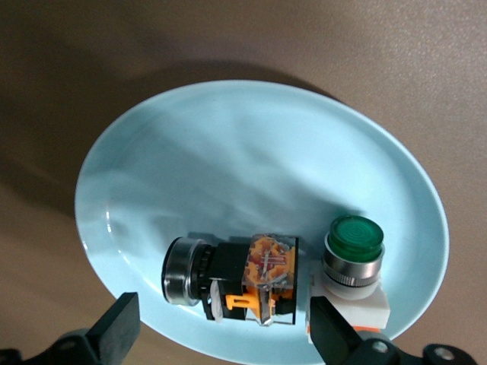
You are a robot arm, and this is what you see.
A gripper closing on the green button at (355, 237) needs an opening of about 2.2 cm.
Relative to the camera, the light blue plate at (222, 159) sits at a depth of 13.7 cm.
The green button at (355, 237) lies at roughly 13.0 cm from the camera.
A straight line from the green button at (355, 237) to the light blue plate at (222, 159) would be 6.9 cm long.
